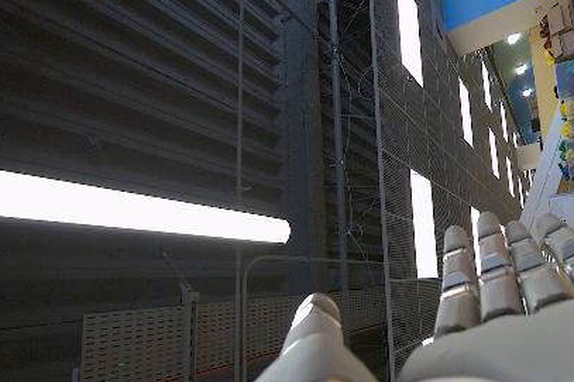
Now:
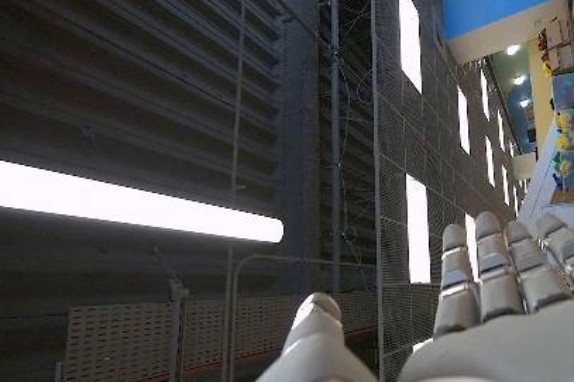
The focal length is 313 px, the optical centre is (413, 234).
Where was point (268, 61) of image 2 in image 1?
[268, 61]
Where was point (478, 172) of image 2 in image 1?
[482, 165]
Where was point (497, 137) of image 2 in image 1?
[500, 128]
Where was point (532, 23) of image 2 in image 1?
[533, 10]
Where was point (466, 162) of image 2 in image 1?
[469, 155]
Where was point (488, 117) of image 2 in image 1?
[491, 108]
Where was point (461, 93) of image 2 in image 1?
[463, 85]
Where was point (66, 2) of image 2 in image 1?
[67, 11]
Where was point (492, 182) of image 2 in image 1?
[497, 174]
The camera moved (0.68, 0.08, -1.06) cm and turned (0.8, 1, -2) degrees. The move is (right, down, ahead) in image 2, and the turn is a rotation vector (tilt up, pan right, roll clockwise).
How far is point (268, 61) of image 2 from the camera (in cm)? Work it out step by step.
In image 1: (268, 61)
Lens distortion: small, but non-square pixels can throw off triangulation
Depth by eye ≈ 312.5 cm
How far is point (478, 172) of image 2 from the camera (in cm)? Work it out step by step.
In image 1: (482, 165)
Lens distortion: small, but non-square pixels can throw off triangulation
Depth by eye ≈ 495.4 cm
